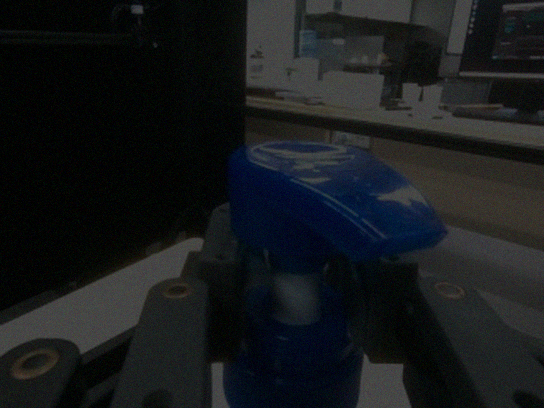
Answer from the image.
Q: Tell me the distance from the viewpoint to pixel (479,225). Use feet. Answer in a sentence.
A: Its depth is about 4.7 ft.
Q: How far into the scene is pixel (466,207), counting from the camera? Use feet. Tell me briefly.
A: Maybe 4.8 ft.
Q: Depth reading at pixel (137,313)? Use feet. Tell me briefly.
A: Depth: 1.9 ft.
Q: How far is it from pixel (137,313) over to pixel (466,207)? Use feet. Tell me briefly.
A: 4.3 ft or so.
